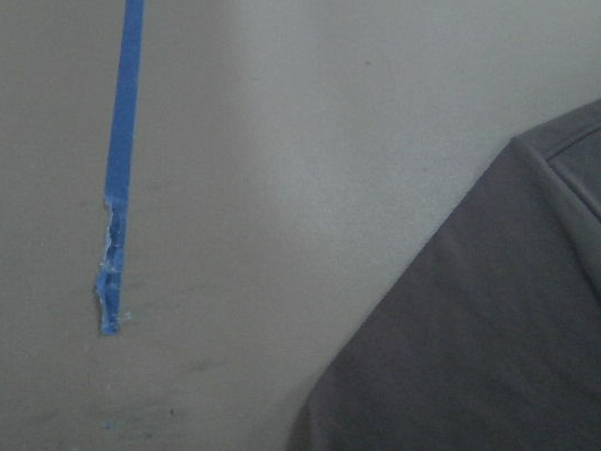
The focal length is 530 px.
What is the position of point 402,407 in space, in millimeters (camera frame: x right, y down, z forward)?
(36, 64, 185)

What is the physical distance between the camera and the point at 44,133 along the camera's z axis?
0.753ft

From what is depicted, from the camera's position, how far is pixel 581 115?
10.81 inches

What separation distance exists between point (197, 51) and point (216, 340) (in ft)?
0.504

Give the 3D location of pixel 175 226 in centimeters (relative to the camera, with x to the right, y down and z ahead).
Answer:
(-5.1, 0.0, 21.3)

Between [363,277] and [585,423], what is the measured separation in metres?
0.093

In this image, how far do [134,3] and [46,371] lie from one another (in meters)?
0.199

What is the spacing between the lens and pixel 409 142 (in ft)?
0.826

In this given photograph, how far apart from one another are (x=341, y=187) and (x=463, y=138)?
69 mm

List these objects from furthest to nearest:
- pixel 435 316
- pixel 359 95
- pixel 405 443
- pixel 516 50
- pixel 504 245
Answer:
pixel 516 50, pixel 359 95, pixel 504 245, pixel 435 316, pixel 405 443

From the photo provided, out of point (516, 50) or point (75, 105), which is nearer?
point (75, 105)

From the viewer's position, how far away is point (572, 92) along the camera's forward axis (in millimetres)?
284

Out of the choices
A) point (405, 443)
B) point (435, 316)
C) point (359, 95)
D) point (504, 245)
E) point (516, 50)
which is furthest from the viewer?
point (516, 50)

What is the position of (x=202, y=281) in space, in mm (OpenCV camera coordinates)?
(-38, 22, 201)

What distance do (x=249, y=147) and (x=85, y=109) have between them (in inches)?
3.08

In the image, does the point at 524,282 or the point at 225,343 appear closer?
the point at 225,343

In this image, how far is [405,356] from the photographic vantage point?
0.641 feet

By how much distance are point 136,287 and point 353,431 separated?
0.094 meters

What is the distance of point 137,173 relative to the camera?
224mm

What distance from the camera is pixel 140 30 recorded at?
0.892 ft

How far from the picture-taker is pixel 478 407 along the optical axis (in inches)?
7.41

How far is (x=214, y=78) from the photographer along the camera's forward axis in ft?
0.850
